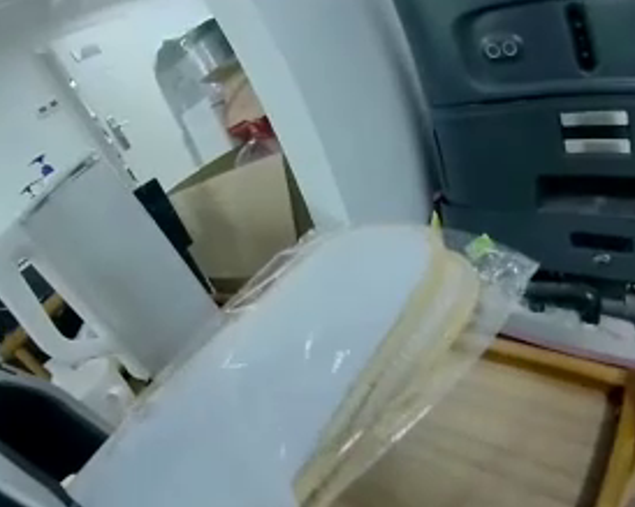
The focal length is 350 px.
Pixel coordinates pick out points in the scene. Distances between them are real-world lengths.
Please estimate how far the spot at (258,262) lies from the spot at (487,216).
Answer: 49.9 cm
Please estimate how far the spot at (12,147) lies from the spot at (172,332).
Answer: 305.2 cm
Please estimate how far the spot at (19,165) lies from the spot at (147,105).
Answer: 127.6 cm
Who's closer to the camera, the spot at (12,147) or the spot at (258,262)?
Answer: The spot at (258,262)
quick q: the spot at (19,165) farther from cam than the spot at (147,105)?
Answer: No
